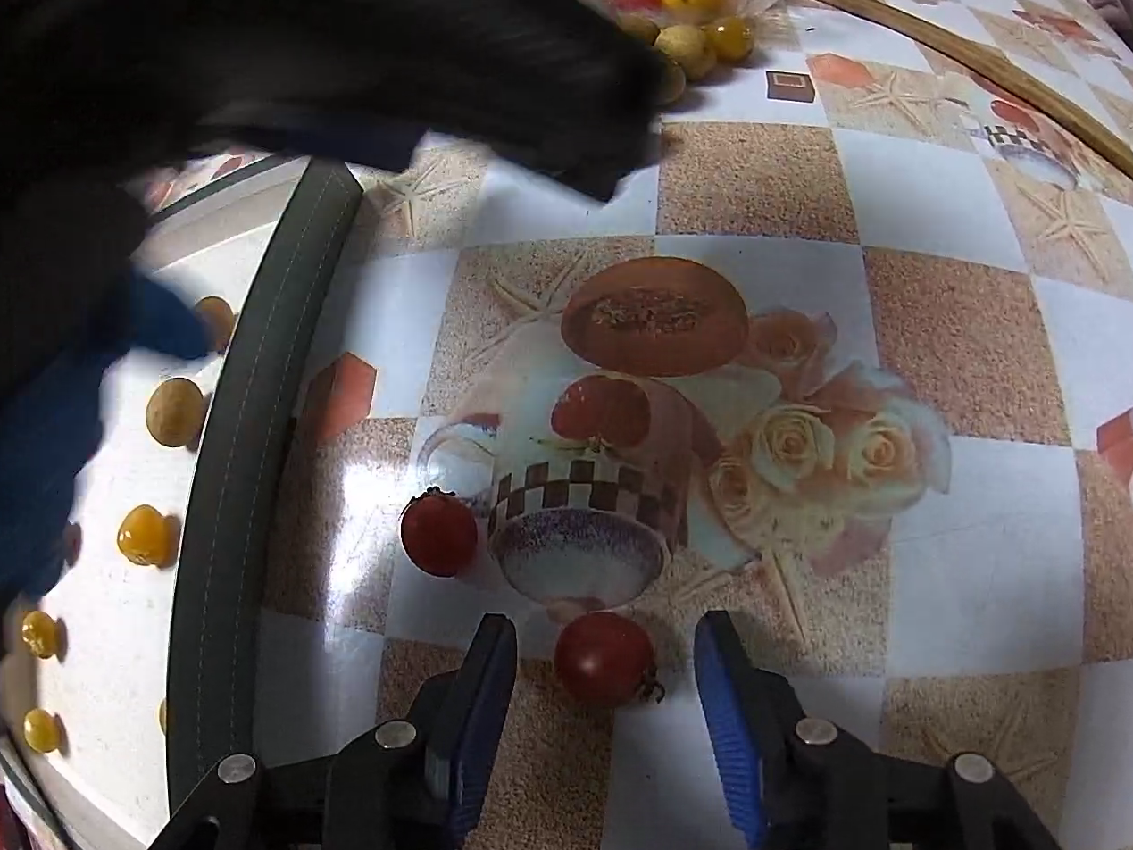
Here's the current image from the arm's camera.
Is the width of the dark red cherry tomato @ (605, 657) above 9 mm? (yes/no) Yes.
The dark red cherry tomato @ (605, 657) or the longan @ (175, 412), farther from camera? longan
